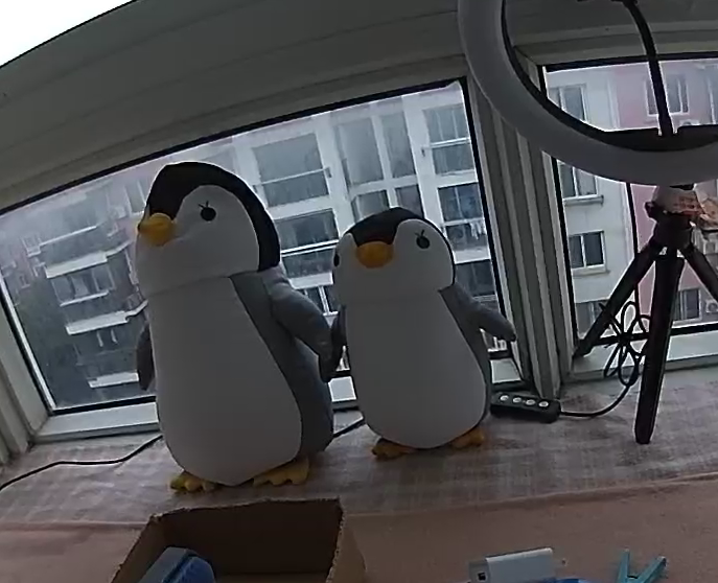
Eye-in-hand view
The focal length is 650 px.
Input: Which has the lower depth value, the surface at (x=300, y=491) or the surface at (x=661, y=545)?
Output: the surface at (x=661, y=545)
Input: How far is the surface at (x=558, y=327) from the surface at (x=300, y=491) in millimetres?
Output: ~292 millimetres
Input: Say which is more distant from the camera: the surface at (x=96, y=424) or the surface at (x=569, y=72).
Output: the surface at (x=96, y=424)
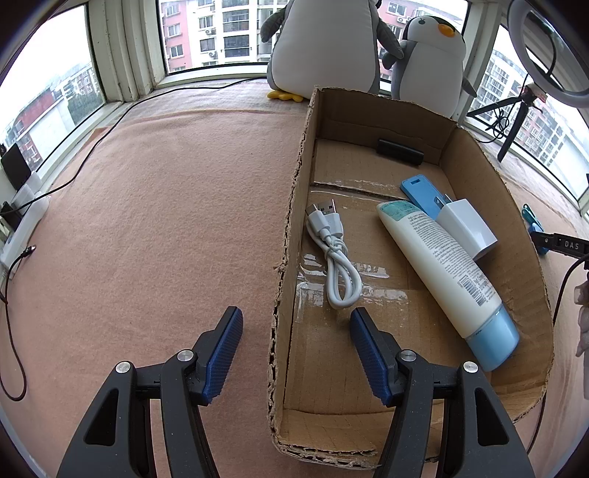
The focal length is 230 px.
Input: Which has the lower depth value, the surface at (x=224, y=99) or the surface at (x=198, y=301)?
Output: the surface at (x=198, y=301)
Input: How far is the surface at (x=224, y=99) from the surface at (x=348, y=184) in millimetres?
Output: ~273 millimetres
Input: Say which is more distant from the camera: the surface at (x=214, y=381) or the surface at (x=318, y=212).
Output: the surface at (x=318, y=212)
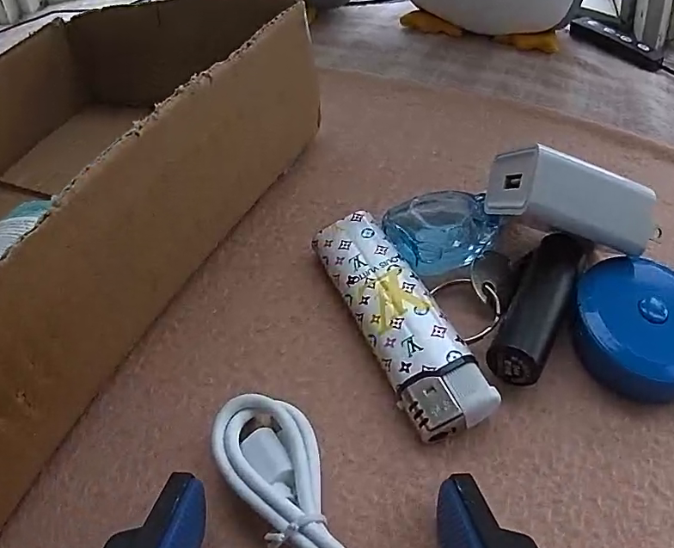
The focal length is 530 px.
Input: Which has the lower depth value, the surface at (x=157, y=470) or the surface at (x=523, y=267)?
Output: the surface at (x=157, y=470)
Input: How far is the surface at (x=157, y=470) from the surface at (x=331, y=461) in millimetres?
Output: ~49 millimetres
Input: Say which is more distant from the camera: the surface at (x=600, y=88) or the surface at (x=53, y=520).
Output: the surface at (x=600, y=88)
